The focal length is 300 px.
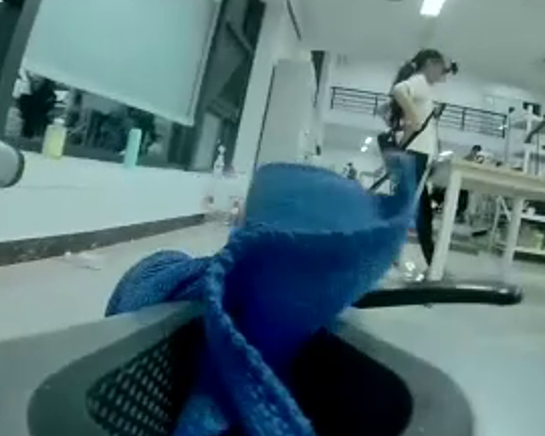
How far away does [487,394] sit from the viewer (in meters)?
0.766

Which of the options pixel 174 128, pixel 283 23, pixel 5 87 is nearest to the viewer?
pixel 5 87

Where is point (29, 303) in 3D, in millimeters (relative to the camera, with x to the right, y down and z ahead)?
(-702, 282, 760)

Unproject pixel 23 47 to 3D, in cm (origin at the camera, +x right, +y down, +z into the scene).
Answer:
(-95.3, -60.5, 83.3)

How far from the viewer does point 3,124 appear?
86.9 cm

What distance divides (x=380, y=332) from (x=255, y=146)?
236.3cm

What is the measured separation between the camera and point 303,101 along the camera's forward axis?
2.958 m

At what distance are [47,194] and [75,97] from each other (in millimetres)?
640

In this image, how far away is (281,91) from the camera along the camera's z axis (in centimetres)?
300.0

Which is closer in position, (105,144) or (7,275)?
(7,275)

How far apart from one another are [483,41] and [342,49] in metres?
2.005

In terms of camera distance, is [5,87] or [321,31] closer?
[5,87]

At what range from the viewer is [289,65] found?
294.6 centimetres

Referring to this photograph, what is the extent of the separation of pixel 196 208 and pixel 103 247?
0.884 metres

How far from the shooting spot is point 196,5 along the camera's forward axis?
6.428 feet

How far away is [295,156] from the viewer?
304.2cm

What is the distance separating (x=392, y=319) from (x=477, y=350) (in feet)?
1.149

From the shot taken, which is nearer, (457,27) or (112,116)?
(112,116)

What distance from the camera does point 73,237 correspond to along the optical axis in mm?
1143

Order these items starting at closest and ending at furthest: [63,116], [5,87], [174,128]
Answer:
[5,87] < [63,116] < [174,128]

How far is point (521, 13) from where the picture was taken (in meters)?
2.272

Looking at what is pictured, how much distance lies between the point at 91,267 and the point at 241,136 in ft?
7.528

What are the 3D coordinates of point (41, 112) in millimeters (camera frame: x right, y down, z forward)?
(-1071, -449, 1139)
